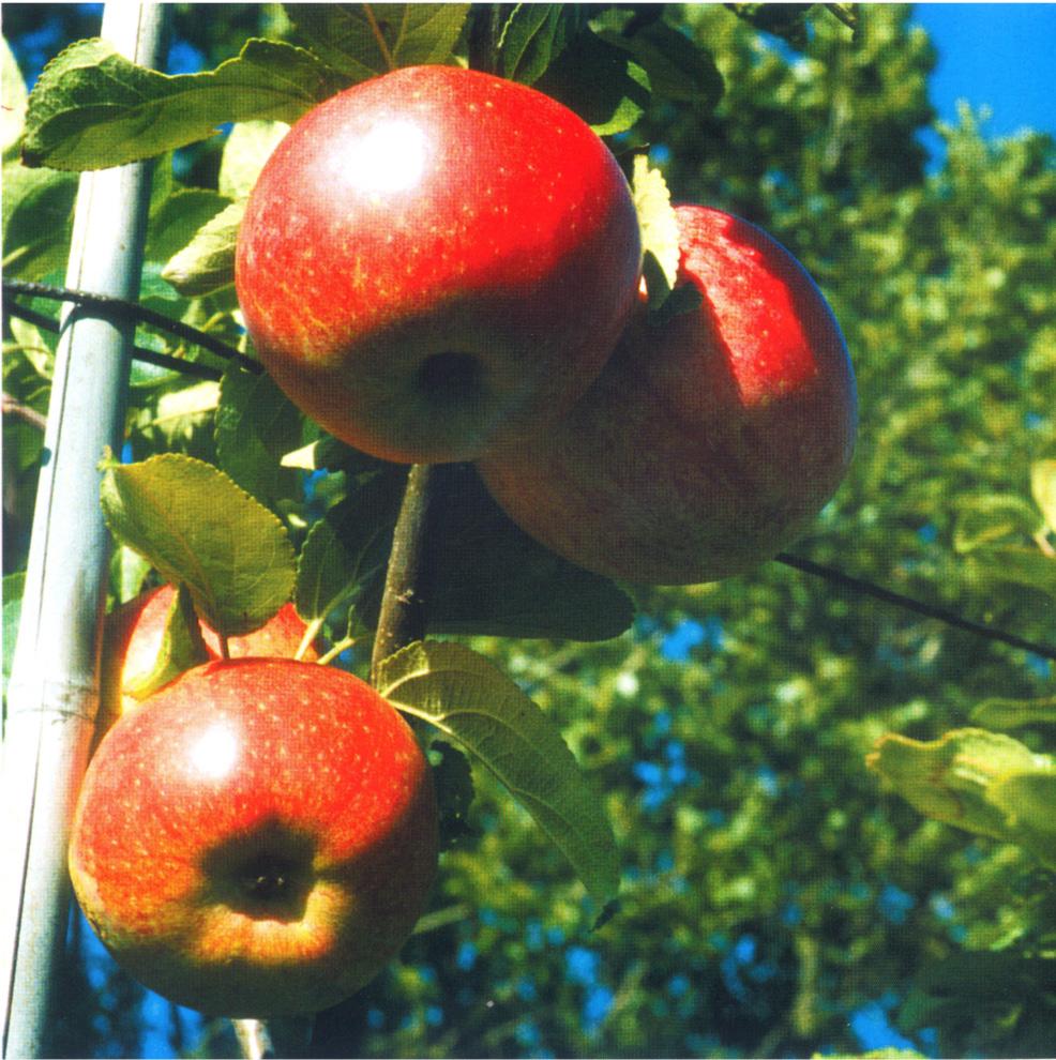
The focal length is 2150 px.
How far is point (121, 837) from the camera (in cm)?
41.6
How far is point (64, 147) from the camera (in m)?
0.439
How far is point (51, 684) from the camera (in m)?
0.423
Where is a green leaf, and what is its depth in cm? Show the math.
Pixel: (157, 103)
Endpoints: (26, 122), (341, 80)
Size in the image = √((341 − 26)² + (122 − 80)²) = 318 px
True size ≈ 6.5 cm
Depth = focal length × true size / size in the image = 2150 × 6.5 / 318 = 43.9 cm
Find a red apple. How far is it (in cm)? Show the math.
Pixel: (438, 262)
Endpoints: (258, 352), (618, 166)
Size in the image = √((618 − 258)² + (352 − 166)²) = 405 px
True size ≈ 7.8 cm
Depth = focal length × true size / size in the image = 2150 × 7.8 / 405 = 41.4 cm
